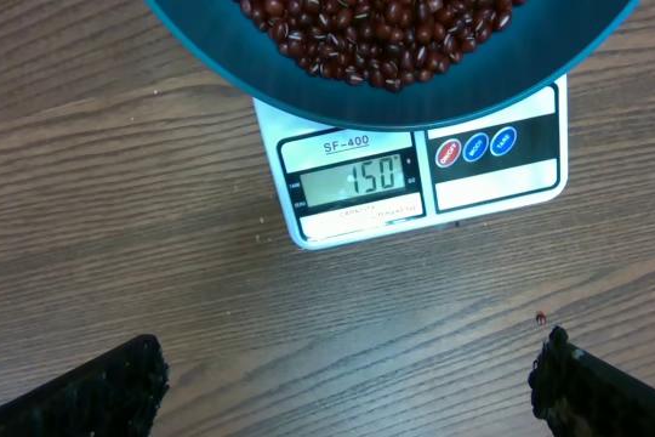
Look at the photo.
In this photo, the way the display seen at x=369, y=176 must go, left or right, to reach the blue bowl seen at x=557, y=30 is right.
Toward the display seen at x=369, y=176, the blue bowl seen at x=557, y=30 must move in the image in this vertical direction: down.
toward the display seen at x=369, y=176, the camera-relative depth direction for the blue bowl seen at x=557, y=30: farther
